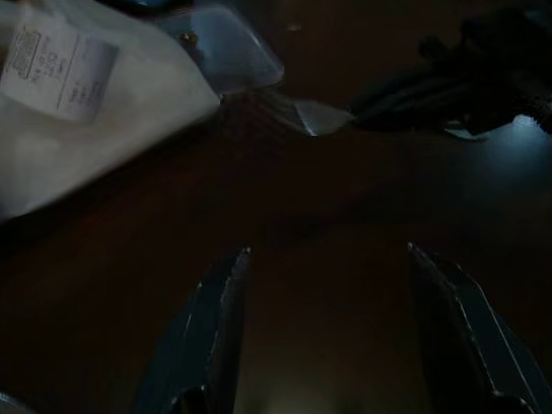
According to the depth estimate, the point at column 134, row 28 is 31.8 cm from the camera.
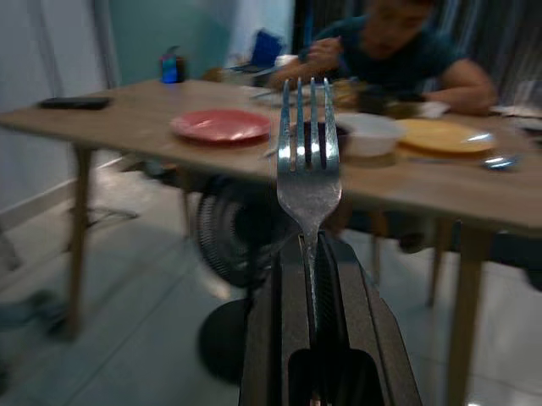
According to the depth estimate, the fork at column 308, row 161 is 12.8 cm from the camera.
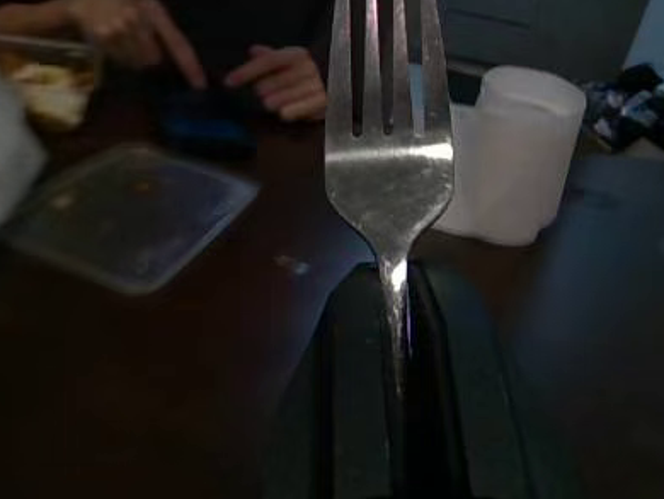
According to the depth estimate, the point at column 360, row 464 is 7.0 cm from the camera.
